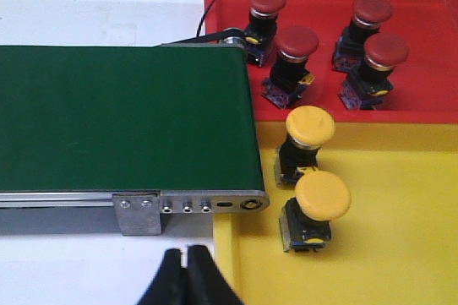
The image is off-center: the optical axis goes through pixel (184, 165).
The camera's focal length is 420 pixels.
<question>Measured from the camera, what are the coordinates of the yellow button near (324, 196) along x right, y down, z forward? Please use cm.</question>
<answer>9.6, 2.1, 28.7</answer>
